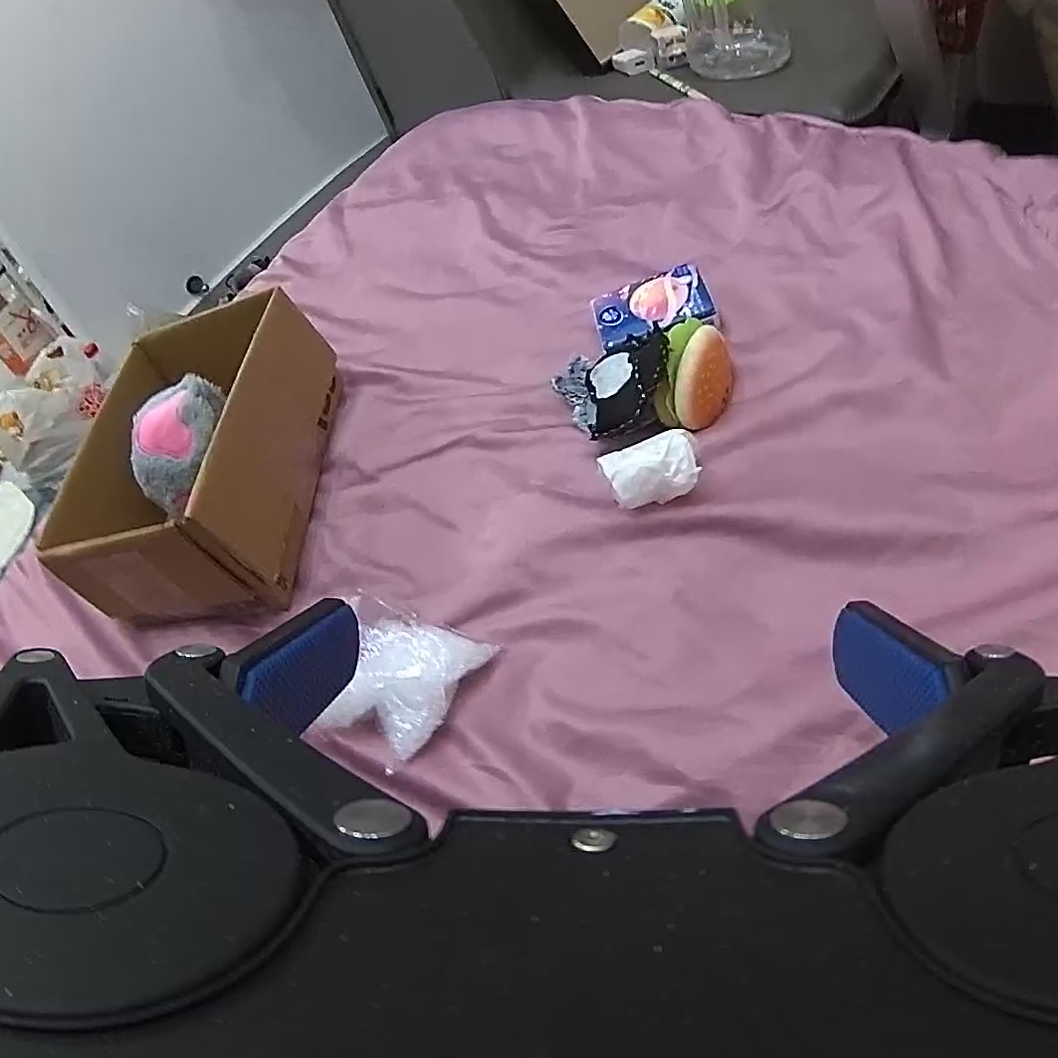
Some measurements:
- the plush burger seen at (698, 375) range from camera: 38.5 centimeters
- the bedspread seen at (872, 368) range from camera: 38.9 centimeters
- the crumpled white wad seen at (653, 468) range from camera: 34.6 centimeters
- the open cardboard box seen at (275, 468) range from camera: 42.1 centimeters
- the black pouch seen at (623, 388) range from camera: 39.0 centimeters
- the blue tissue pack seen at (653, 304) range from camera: 45.6 centimeters
